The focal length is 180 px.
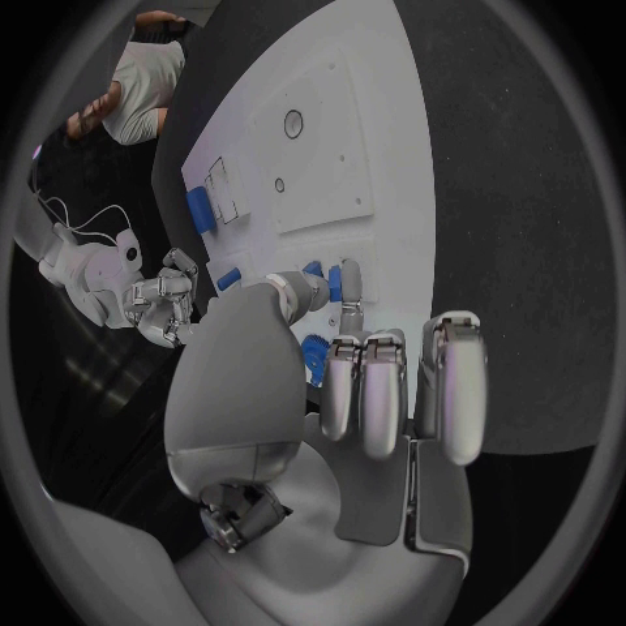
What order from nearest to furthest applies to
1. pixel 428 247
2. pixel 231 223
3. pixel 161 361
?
pixel 428 247 → pixel 231 223 → pixel 161 361

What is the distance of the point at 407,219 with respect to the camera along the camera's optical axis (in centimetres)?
11.7

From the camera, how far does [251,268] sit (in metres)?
0.24

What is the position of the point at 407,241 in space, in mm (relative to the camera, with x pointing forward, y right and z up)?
(125, 73, 47)

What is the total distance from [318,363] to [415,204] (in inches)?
7.10

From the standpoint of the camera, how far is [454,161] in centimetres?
8.2

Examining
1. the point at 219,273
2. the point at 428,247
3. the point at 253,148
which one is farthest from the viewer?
the point at 219,273

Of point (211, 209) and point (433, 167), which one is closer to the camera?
point (433, 167)

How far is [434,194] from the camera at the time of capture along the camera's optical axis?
99 millimetres

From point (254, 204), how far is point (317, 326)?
0.478ft

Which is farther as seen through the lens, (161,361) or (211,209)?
(161,361)

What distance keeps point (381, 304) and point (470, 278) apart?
84 mm

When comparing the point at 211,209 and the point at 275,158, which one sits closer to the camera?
the point at 275,158

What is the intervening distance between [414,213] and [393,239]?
0.02 meters

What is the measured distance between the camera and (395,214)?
12.0 cm

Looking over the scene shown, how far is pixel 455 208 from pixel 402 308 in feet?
0.28

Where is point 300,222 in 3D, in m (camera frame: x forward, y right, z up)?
(0.161, -0.015, 0.072)

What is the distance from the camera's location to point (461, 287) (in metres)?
0.12

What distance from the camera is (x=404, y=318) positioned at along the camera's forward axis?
0.515ft

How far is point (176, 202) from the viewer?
0.32 meters

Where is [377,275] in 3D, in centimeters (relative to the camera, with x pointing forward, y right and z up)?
(15.0, 5.5, 2.9)

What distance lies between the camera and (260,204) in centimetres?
18.6

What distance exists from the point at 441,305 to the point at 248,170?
23.2 cm
